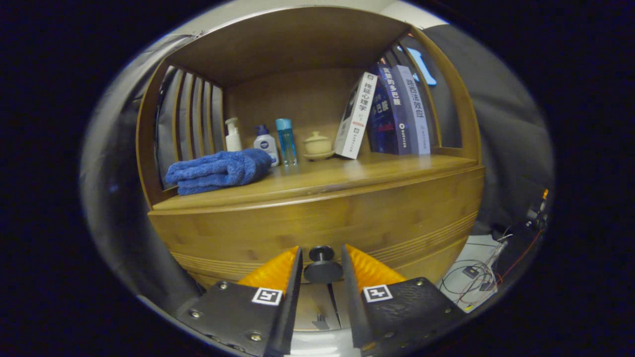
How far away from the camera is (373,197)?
5.91 inches

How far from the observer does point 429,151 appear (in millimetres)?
286

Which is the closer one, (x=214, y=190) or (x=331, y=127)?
(x=214, y=190)

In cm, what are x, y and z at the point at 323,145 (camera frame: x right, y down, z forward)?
(0.7, -11.1, 38.6)

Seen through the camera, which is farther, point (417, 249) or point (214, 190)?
point (214, 190)

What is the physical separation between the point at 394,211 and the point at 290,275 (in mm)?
122

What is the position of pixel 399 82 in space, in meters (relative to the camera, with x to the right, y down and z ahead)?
(0.174, -0.261, 0.257)

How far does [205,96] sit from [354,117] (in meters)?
0.42

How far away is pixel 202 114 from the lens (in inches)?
12.06

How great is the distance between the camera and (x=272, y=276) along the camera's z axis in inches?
3.55

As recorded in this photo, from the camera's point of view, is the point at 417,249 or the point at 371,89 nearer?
the point at 417,249

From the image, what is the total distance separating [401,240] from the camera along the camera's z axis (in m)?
0.17

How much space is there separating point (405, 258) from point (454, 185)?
0.416 ft

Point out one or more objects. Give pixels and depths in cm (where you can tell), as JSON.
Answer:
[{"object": "saucer", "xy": [319, 157], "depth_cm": 39.6}, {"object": "dark round knob", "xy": [323, 267], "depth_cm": 12.3}, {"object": "white pump bottle", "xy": [233, 135], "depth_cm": 39.3}, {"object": "clear blue bottle", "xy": [286, 141]}]

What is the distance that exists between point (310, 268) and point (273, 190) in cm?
9.7

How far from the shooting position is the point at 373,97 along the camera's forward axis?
347mm

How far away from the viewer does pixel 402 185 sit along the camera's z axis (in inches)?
5.95

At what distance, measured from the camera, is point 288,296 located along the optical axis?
68 mm
